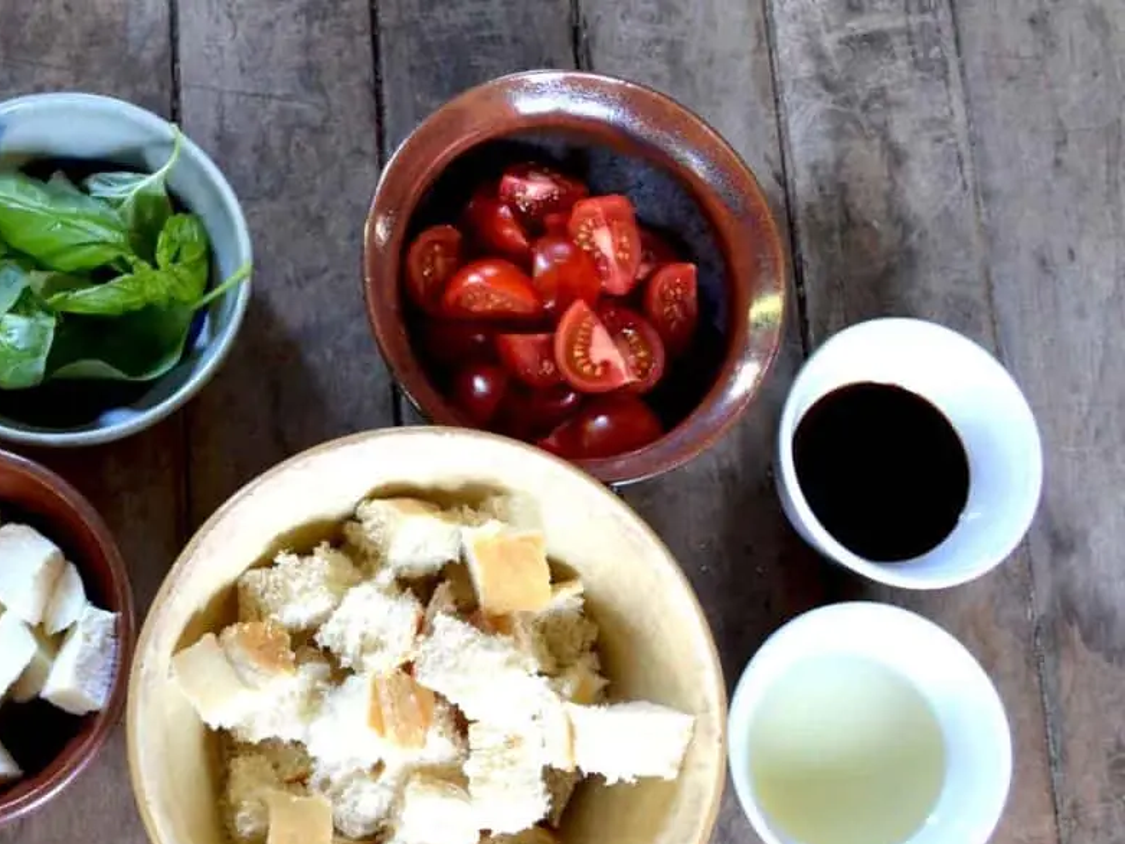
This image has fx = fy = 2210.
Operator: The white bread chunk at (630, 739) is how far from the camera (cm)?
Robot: About 75.3 cm.
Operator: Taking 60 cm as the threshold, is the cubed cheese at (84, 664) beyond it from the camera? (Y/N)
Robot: Y.
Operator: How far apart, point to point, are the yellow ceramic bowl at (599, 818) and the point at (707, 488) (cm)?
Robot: About 17.0 cm.
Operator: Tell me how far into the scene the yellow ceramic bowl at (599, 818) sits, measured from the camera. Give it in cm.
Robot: About 79.3 cm.
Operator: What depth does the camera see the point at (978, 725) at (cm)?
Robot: About 84.9 cm.
